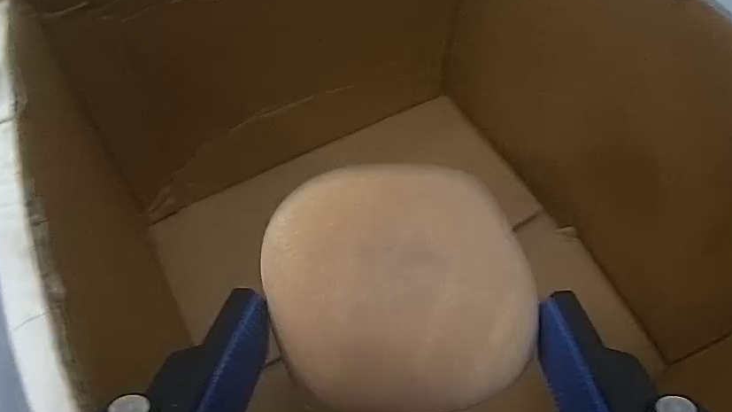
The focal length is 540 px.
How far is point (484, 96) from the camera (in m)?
0.40
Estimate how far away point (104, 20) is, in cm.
23.1
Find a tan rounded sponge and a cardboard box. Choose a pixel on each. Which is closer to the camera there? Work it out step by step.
Tan rounded sponge: pixel (396, 277), depth ≈ 11.6 cm
Cardboard box: pixel (455, 13), depth ≈ 38.3 cm
Compare the depths: 11.6 < 38.3
Closer to the camera: tan rounded sponge
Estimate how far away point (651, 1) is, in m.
0.24
